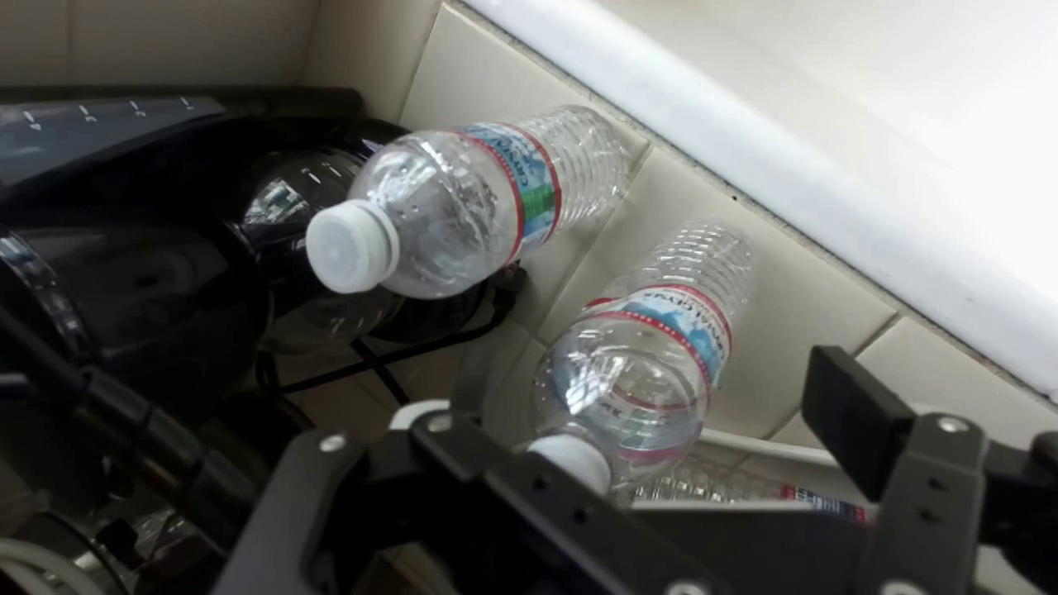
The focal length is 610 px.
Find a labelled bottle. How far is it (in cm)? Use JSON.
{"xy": [468, 192], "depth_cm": 21.6}
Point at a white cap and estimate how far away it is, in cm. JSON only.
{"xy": [350, 234], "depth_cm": 19.1}
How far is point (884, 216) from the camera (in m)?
0.296
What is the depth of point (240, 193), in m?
0.313
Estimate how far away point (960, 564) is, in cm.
7.4
